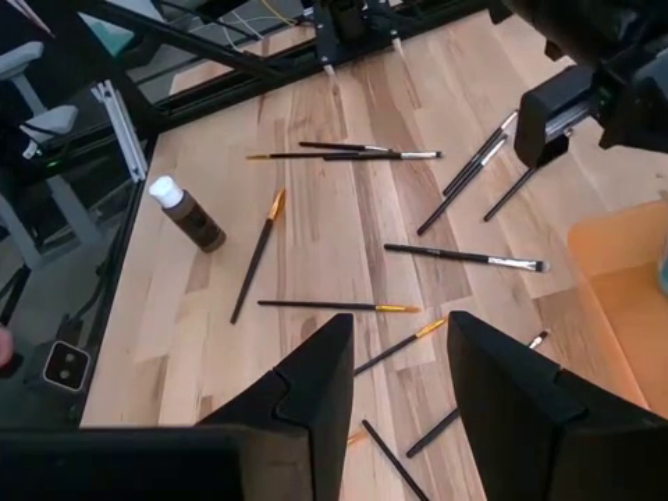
<question>Could you tell me how far apart the spot at (x=251, y=121) and the spot at (x=365, y=148) really are?
[A] 221 millimetres [B] 113 millimetres</question>
<answer>A</answer>
<question>The spot at (x=251, y=121) or the spot at (x=73, y=188): which one is farther away from the camera?
[A] the spot at (x=73, y=188) [B] the spot at (x=251, y=121)</question>
<answer>A</answer>
<question>I'd like to know the distance between the spot at (x=100, y=404) and the spot at (x=89, y=201).
[A] 3503 millimetres [B] 1828 millimetres [C] 954 millimetres [D] 6711 millimetres</question>
<answer>C</answer>
<question>Depth to the spot at (x=100, y=404), please.
[A] 294 millimetres [B] 465 millimetres</question>
<answer>B</answer>
